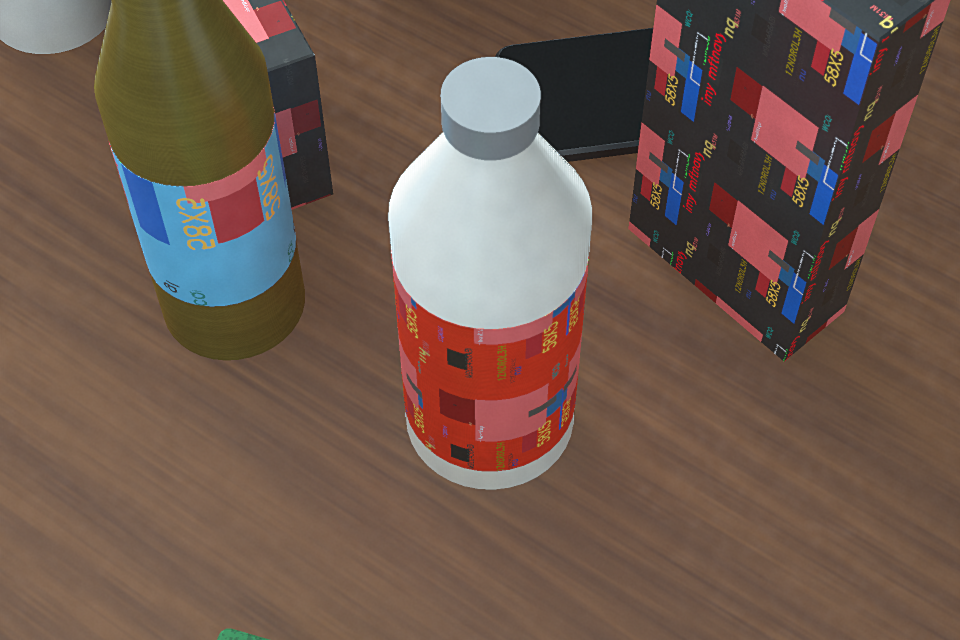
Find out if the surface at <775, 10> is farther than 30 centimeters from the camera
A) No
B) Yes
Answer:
B
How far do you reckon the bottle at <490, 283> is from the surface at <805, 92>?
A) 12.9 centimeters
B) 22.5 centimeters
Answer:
A
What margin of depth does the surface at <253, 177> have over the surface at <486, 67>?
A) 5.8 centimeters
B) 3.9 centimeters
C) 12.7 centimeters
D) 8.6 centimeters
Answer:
D
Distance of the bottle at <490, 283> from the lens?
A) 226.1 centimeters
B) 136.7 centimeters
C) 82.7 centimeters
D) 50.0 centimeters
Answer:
D
